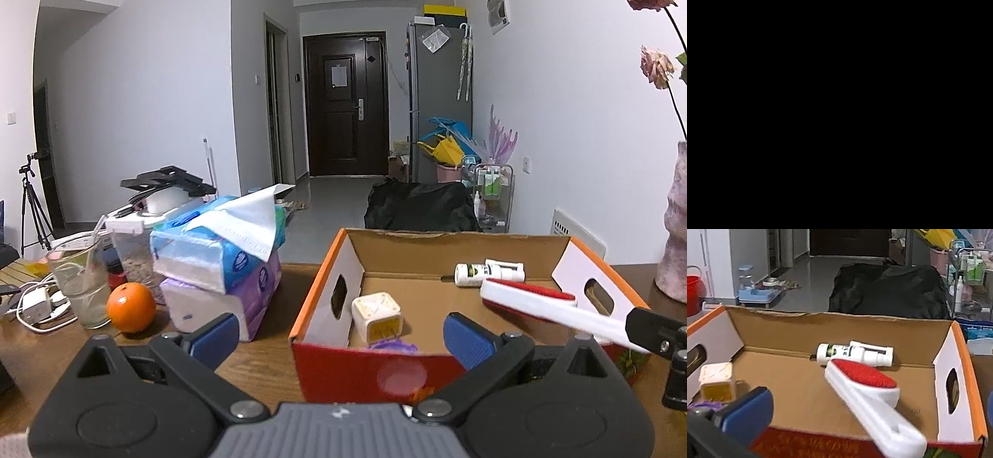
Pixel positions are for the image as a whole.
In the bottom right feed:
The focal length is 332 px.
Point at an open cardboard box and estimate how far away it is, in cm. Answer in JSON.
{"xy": [963, 356], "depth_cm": 32.8}
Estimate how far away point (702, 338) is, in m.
0.38
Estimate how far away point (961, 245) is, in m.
2.13
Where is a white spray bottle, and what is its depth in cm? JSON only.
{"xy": [854, 351], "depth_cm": 42.5}
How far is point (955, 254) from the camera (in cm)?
203.4
